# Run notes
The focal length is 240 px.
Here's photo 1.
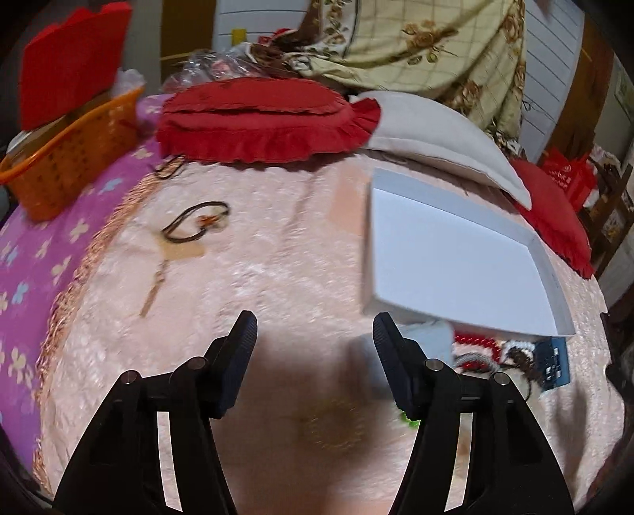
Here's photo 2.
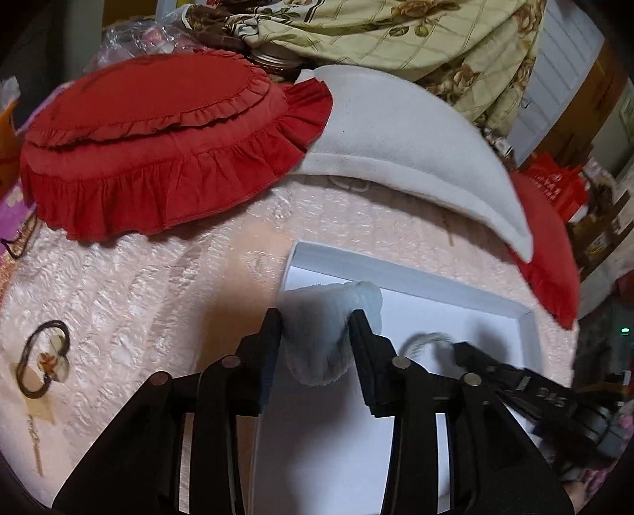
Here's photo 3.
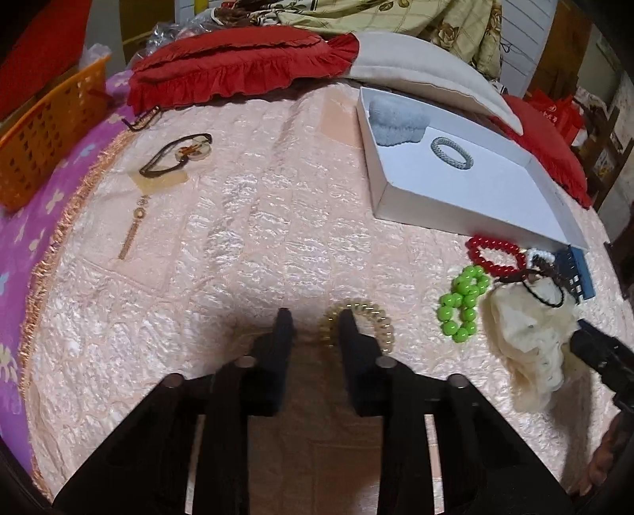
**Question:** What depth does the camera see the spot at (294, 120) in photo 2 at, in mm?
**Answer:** 202 millimeters

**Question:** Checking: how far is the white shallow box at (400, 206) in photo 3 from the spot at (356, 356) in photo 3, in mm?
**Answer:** 115 millimeters

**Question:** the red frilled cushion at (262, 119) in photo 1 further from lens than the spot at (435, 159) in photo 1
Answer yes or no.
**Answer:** no

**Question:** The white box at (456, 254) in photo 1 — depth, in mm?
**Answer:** 268 millimeters

